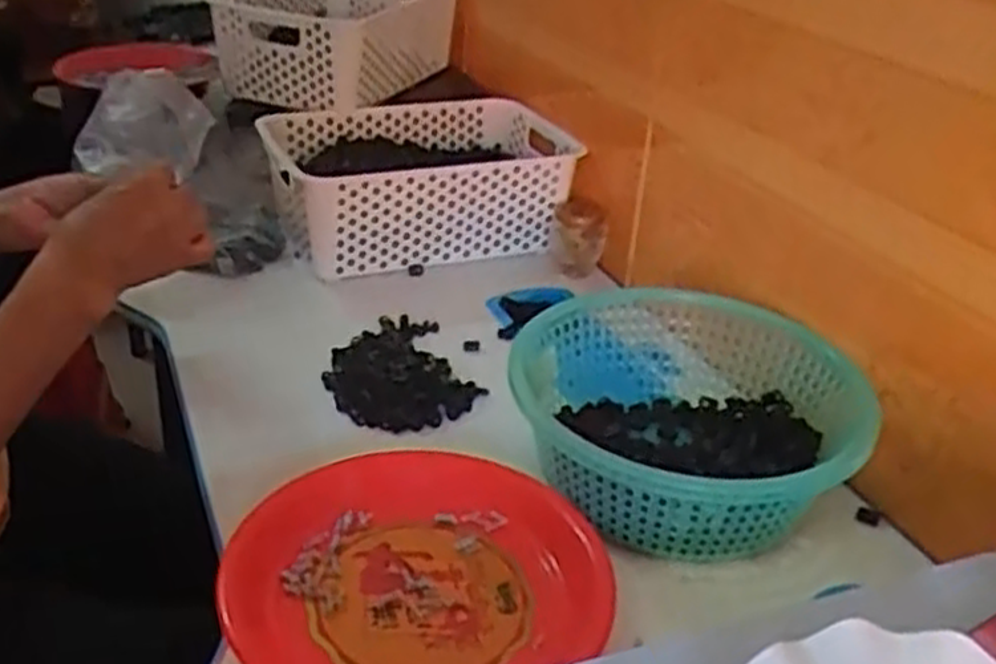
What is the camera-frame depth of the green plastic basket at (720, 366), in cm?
69.1
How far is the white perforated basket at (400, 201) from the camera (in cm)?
104.3
